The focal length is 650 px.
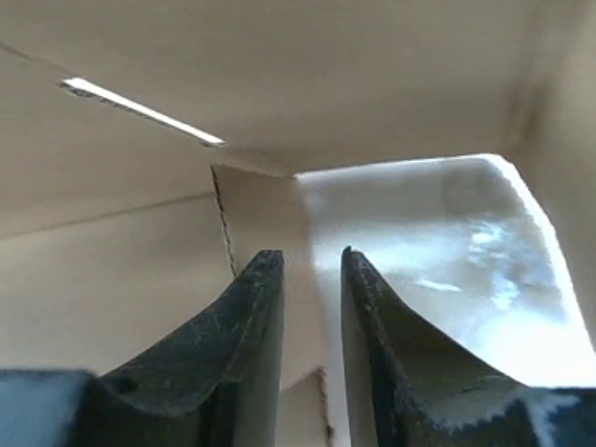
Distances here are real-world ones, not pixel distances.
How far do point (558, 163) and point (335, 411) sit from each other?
0.099 meters

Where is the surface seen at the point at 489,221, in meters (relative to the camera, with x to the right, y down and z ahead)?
(0.058, -0.001, 0.195)

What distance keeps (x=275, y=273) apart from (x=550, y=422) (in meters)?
0.101

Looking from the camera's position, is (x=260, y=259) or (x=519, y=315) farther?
(x=519, y=315)

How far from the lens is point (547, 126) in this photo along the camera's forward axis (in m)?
0.175

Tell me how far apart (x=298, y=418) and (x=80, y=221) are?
3.87 inches

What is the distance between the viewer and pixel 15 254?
230 mm

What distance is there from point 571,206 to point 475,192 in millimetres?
30

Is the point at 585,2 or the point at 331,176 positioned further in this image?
the point at 331,176

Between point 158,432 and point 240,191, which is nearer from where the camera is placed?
point 158,432

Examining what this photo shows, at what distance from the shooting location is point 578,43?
0.143 meters

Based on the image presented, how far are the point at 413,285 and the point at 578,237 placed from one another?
5.0 centimetres

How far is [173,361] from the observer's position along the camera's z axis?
0.280ft

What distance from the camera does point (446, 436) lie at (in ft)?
0.148

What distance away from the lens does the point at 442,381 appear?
7.6cm

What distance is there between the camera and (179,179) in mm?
204

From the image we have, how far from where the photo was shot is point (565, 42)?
0.479 feet

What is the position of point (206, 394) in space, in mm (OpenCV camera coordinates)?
(-10, 18, 71)

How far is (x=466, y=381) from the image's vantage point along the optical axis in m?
0.076

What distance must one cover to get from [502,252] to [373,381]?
12.4 cm

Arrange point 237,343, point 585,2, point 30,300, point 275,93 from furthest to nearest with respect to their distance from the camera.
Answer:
point 30,300 > point 275,93 > point 585,2 > point 237,343

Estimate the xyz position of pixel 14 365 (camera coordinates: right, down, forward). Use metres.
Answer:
(-0.097, 0.048, 0.227)

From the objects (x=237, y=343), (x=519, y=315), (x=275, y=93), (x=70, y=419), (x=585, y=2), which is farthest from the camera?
(x=519, y=315)
